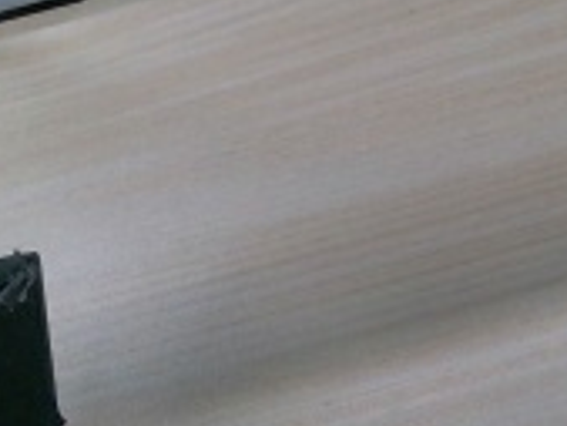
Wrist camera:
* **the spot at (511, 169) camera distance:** 5 in
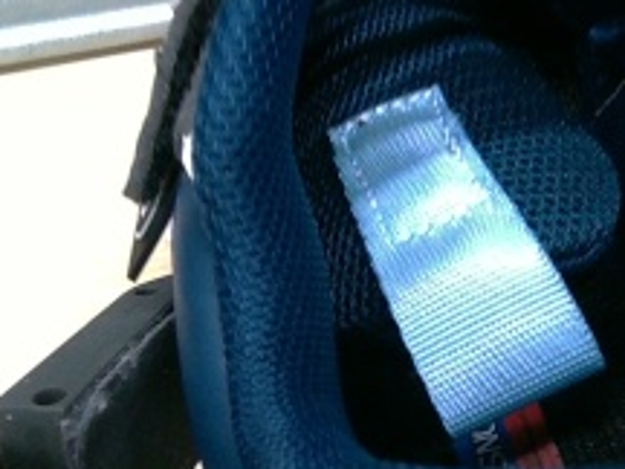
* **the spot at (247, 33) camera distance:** 2 in
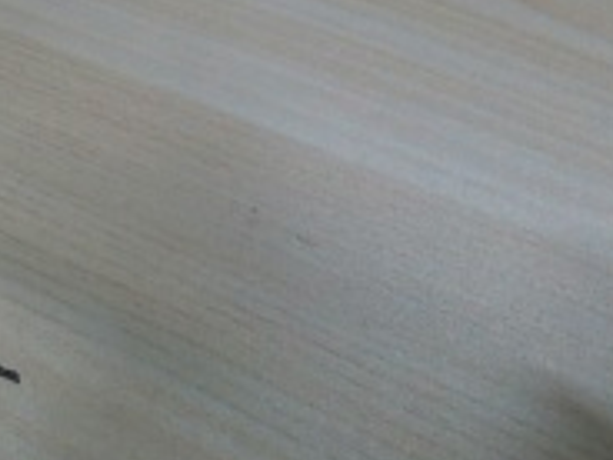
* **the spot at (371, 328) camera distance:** 5 in
